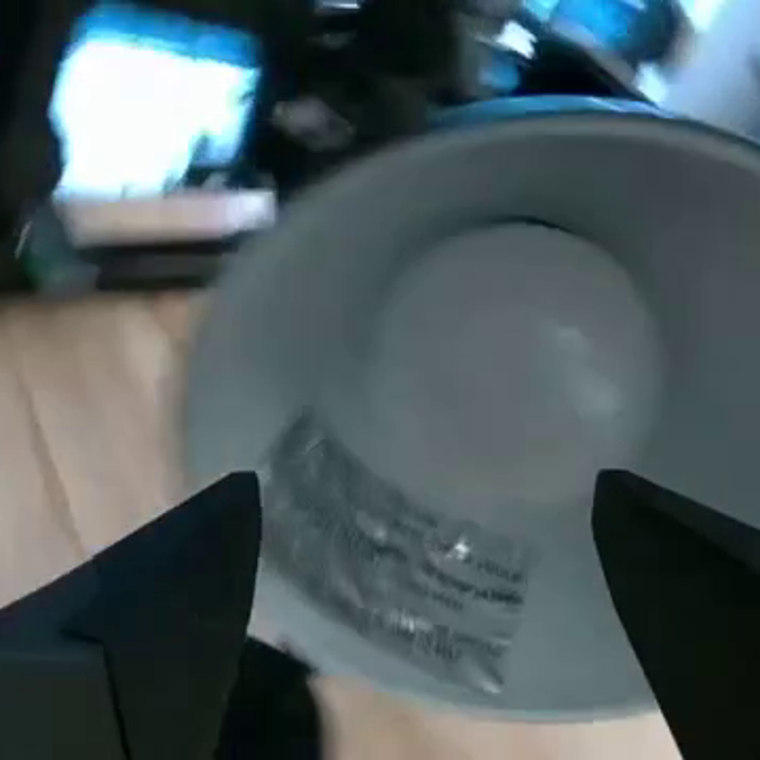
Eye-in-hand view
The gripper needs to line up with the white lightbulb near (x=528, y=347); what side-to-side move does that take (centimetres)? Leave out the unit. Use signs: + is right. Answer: +3.0
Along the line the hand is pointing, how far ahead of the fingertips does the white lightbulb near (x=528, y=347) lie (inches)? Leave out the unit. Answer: 2.8
